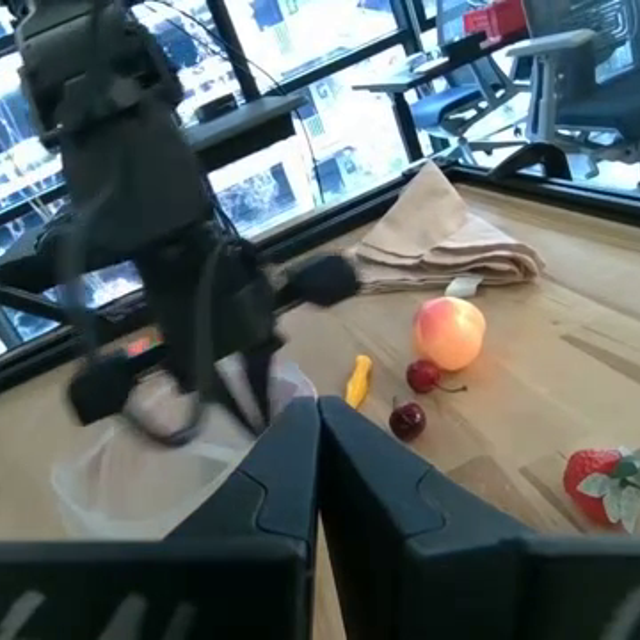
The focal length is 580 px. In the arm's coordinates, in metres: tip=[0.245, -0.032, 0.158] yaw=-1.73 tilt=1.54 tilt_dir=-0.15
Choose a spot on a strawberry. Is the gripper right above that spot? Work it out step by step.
Strawberry: at (608, 479)
Where the gripper would land: below the picture
Gap right in the picture ≈ 0.092 m
Gap up in the picture ≈ 0.110 m
Picture right, in the arm's axes = (cos(yaw), sin(yaw)) = (cos(-1.73), sin(-1.73)) = (-0.159, -0.987)
Picture up, in the arm's axes = (-sin(yaw), cos(yaw)) = (0.987, -0.159)
Move = gap right · picture right + gap up · picture up = 0.092 · (-0.159, -0.987) + 0.110 · (0.987, -0.159) = (0.094, -0.108) m
Target = tip + move = (0.245, -0.032) + (0.094, -0.108) = (0.339, -0.140) m
Distance to move = √(0.094² + (-0.108)²) = 0.143 m
Lined up (within 0.02 m)? 0.143 ≥ 0.02, so no
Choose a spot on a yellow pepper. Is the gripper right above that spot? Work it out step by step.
Yellow pepper: at (360, 376)
Where the gripper would land: below the picture
Gap right in the picture ≈ 0.003 m
Gap up in the picture ≈ 0.289 m
Picture right, in the arm's axes = (cos(yaw), sin(yaw)) = (cos(-1.73), sin(-1.73)) = (-0.159, -0.987)
Picture up, in the arm's axes = (-sin(yaw), cos(yaw)) = (0.987, -0.159)
Move = gap right · picture right + gap up · picture up = 0.003 · (-0.159, -0.987) + 0.289 · (0.987, -0.159) = (0.285, -0.049) m
Target = tip + move = (0.245, -0.032) + (0.285, -0.049) = (0.530, -0.081) m
Distance to move = √(0.285² + (-0.049)²) = 0.289 m
Lined up (within 0.02 m)? 0.289 ≥ 0.02, so no
